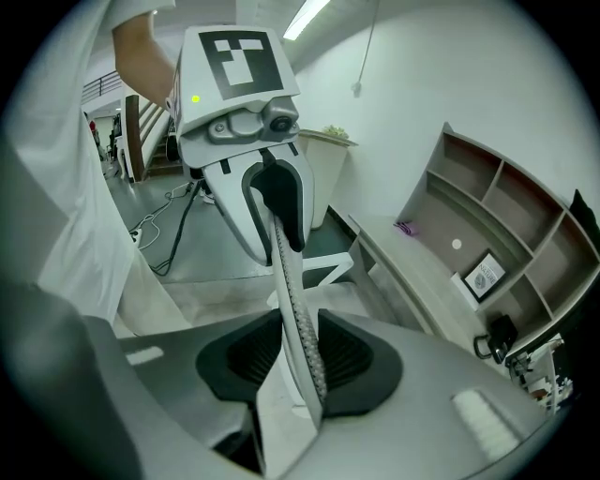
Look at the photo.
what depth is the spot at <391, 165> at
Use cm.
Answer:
Its depth is about 80 cm.
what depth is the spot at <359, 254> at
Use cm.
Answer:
Its depth is about 77 cm.
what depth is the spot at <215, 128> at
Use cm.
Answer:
Its depth is about 7 cm.
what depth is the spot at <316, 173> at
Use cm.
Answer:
Its depth is about 98 cm.
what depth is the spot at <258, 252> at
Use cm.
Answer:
Its depth is about 12 cm.
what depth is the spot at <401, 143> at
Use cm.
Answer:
Its depth is about 69 cm.
